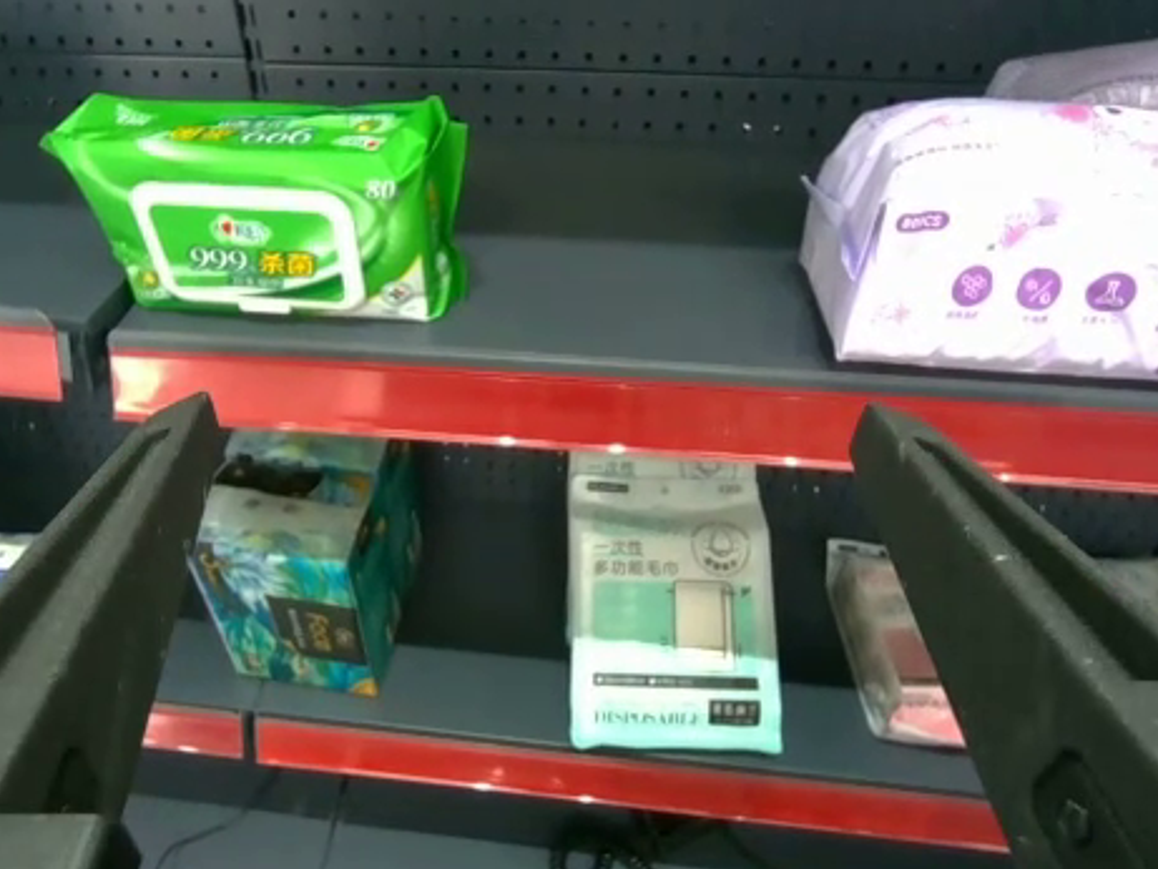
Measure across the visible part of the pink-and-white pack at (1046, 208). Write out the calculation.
Actual size ≈ 12.3 cm
Edge pixels: (1037, 372), (1053, 103)
Size in the image = √((1053 − 1037)² + (372 − 103)²) = 269 px
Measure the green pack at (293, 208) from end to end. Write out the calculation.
Actual size ≈ 18.3 cm
Edge pixels: (91, 207), (455, 209)
Size in the image = √((455 − 91)² + (209 − 207)²) = 364 px
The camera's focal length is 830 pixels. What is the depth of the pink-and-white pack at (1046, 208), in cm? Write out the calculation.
Depth = focal length × actual size ÷ size in the image = 830 × 12.3 ÷ 269 = 38.0 cm
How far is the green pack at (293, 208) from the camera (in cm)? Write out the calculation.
Depth = focal length × actual size ÷ size in the image = 830 × 18.3 ÷ 364 = 41.7 cm
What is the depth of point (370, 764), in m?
0.70
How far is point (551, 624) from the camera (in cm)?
77.6
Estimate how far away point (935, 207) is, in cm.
36.5
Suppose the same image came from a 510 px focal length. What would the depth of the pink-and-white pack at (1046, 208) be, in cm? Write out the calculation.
Depth = focal length × actual size ÷ size in the image = 510 × 12.3 ÷ 269 = 23.3 cm
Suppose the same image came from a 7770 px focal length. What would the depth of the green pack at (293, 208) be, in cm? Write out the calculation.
Depth = focal length × actual size ÷ size in the image = 7770 × 18.3 ÷ 364 = 390.6 cm
